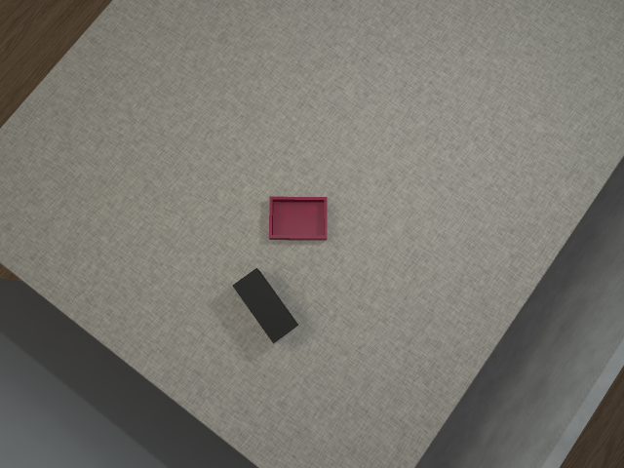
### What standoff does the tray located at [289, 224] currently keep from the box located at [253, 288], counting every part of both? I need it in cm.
Approx. 5.8 cm.

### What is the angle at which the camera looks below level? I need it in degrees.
Approx. 81°.

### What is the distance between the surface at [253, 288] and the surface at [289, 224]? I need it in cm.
Approx. 14.0 cm.

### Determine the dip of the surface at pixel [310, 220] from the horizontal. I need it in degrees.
Approx. 0°.

